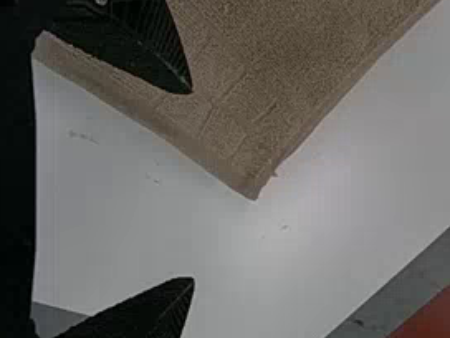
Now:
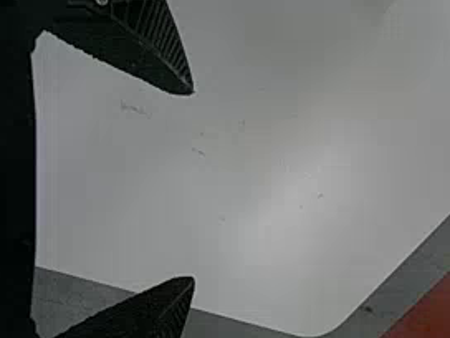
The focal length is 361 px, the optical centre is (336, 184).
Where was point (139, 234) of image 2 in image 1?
[91, 258]
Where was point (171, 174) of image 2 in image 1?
[124, 201]
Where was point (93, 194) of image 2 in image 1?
[41, 218]
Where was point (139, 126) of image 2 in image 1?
[90, 153]
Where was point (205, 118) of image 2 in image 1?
[161, 147]
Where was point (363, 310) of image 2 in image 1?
[352, 322]
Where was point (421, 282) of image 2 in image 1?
[414, 298]
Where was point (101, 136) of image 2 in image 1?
[49, 162]
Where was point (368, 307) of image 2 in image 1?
[357, 320]
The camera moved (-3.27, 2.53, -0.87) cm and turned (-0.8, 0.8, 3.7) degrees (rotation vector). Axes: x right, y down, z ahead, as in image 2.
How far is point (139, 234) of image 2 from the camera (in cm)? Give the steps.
Same point in image 1: (91, 258)
Lens distortion: small
Corrected for the turn = (91, 258) rotated by (0.8, -0.8, -3.7) degrees = (90, 269)
Parallax in x = 90 - 139 = -49 px
Pixels from centre = 90 - 336 = -246 px
Depth = (focal length * move right - pixels from centre * move ahead) / parallax = (361 * (-3.27) - (-246) * (-0.87)) / (-49) = (-1180.47 - 214.02) / (-49) = -1394.49 / (-49) = 28.5 cm
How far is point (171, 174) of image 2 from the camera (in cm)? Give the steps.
Same point in image 1: (124, 201)
Lens distortion: small
Corrected for the turn = (124, 201) rotated by (0.8, -0.8, -3.7) degrees = (119, 210)
Parallax in x = 119 - 171 = -52 px
Pixels from centre = 119 - 336 = -217 px
Depth = (focal length * move right - pixels from centre * move ahead) / parallax = (361 * (-3.27) - (-217) * (-0.87)) / (-52) = (-1180.47 - 188.79) / (-52) = -1369.26 / (-52) = 26.3 cm
